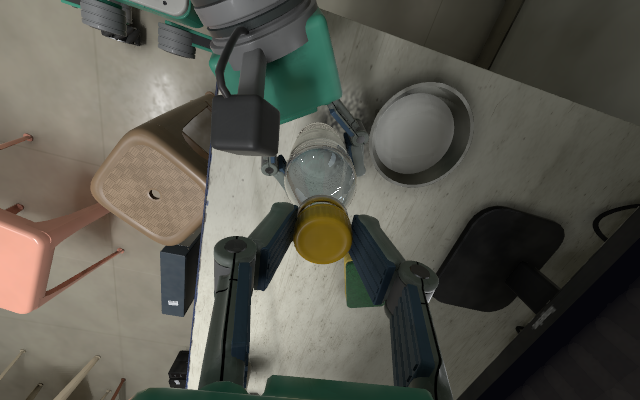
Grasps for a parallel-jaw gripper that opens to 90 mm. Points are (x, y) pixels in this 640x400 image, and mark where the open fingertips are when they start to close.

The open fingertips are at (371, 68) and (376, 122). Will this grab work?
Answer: No

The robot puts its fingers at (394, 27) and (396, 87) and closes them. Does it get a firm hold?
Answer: No

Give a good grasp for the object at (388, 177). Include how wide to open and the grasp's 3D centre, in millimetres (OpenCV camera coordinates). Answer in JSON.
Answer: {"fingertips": [[432, 106], [449, 77]], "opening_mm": 35, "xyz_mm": [145, -129, 288]}

